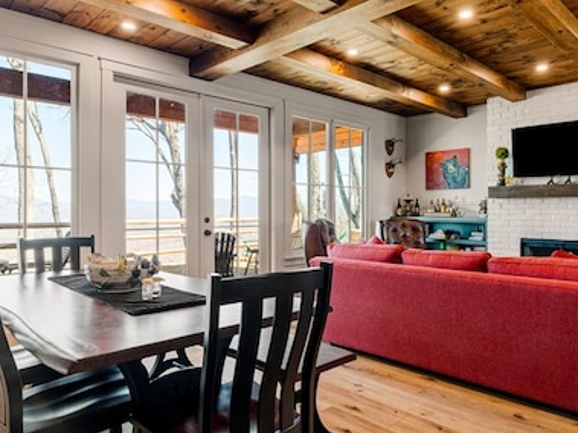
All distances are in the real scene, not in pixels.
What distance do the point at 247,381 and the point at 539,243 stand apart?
190 inches

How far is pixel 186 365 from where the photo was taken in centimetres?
270

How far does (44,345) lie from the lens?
4.94 feet

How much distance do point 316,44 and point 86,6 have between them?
1.84m

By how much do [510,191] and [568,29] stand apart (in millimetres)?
2455

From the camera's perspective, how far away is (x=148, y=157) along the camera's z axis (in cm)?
448

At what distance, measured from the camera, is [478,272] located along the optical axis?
107 inches

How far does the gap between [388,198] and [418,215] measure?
20.2 inches

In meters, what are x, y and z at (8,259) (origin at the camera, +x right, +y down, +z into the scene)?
(-2.05, 0.31, 3.74)

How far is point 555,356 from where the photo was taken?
2.37 metres

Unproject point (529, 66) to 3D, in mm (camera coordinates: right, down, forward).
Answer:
(2456, -1529, 4458)

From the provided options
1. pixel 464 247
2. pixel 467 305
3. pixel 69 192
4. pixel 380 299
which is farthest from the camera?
pixel 464 247

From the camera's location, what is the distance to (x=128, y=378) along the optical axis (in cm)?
171

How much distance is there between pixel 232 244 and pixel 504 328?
2779mm

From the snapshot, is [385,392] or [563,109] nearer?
[385,392]

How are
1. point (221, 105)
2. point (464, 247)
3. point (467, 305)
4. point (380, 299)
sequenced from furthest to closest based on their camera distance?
point (464, 247) > point (221, 105) > point (380, 299) > point (467, 305)

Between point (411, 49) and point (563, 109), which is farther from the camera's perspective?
point (563, 109)

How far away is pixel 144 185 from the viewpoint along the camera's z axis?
175 inches

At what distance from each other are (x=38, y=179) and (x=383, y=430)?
318cm

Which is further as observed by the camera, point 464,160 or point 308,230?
point 464,160

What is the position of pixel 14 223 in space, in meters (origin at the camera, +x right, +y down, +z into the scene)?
(-2.05, 0.04, 3.80)

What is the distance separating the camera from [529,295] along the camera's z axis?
2428mm

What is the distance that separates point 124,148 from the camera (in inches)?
169
